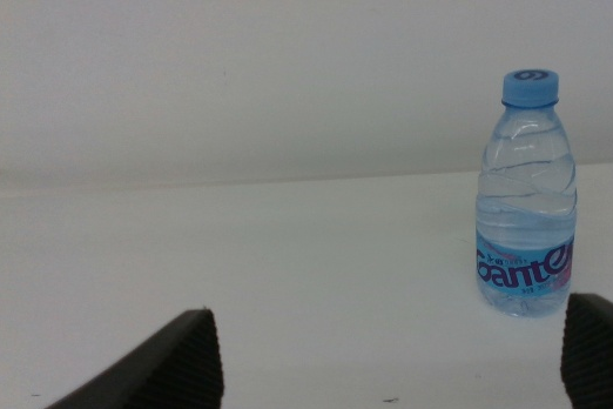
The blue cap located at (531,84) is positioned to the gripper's right.
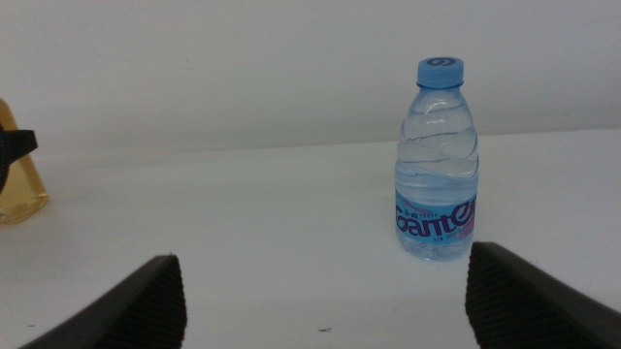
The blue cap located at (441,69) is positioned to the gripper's right.
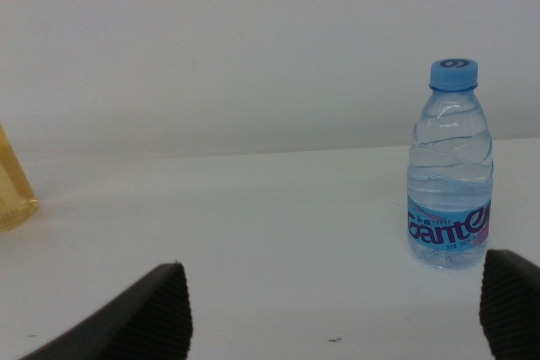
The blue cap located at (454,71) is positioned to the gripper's right.
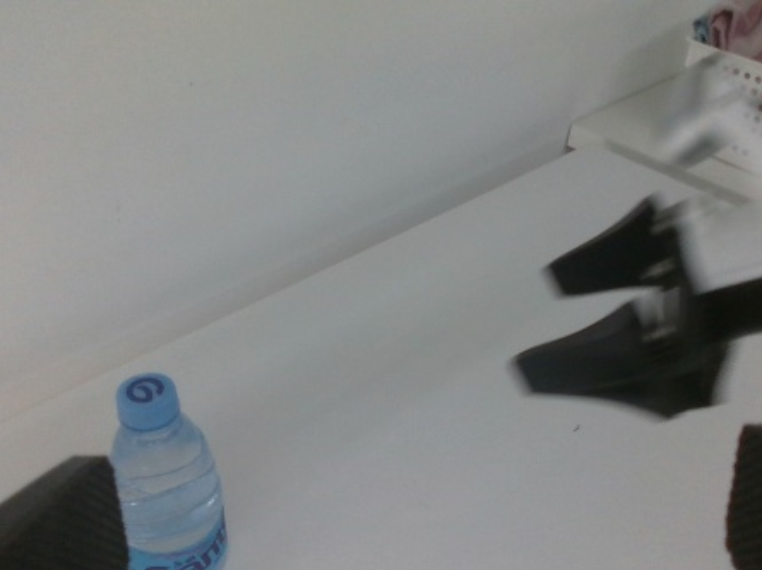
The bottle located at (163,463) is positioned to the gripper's left.
